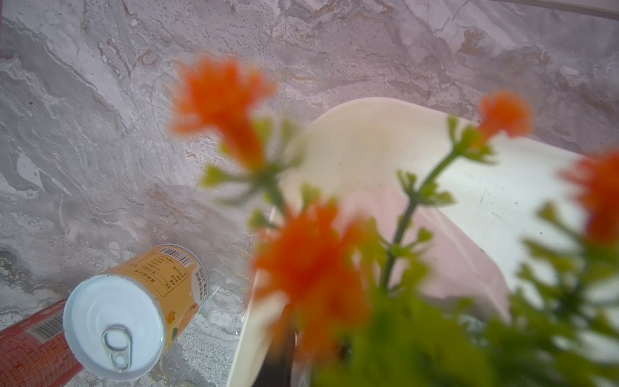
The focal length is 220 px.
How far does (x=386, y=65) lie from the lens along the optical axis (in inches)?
7.11

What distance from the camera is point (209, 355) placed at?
0.217 m

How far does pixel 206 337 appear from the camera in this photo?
0.708 ft

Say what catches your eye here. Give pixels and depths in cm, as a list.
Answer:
- orange can [140,301]: 15.0 cm

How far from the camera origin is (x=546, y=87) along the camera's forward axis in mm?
174

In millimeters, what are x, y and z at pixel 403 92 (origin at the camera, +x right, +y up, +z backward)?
(81, 76, -181)

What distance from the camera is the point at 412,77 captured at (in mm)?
180

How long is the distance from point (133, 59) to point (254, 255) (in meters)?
0.199

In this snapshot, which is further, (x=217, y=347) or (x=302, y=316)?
(x=217, y=347)

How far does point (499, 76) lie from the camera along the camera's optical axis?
0.176 m

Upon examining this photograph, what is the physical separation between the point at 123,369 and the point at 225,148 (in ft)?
0.565

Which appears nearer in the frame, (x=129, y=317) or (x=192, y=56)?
(x=129, y=317)

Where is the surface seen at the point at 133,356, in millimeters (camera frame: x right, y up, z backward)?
(-125, -113, -156)

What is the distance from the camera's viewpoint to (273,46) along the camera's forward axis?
0.186 m

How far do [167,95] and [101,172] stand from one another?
9.6 cm

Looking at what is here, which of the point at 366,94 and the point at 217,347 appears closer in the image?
the point at 366,94

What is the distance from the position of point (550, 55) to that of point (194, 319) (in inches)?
14.91

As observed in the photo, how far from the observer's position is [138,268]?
0.162 metres
